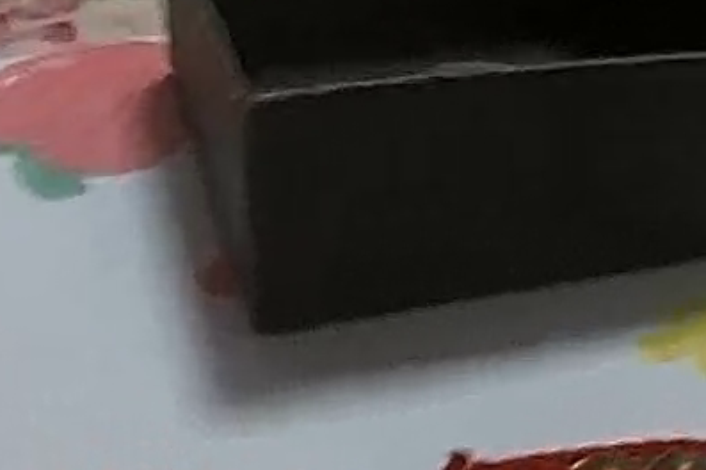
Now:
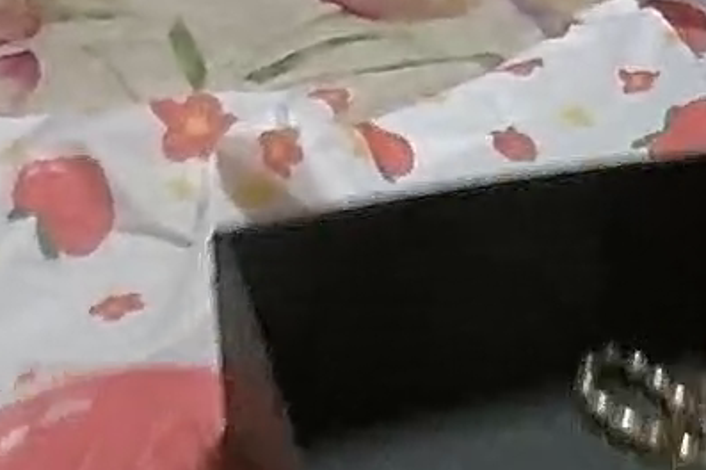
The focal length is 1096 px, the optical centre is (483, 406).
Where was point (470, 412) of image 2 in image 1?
[358, 63]
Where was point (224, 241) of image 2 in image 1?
out of view
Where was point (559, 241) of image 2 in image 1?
out of view
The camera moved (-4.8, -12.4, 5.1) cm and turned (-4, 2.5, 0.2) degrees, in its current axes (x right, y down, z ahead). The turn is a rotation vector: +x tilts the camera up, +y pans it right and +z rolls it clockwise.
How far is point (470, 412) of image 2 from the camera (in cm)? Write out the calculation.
Same point in image 1: (358, 63)
Lens distortion: too large to triangulate
Depth ≈ 25.2 cm
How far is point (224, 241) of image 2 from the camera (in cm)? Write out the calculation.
Same point in image 1: out of view, so can't triangulate
Depth ≈ 19.7 cm
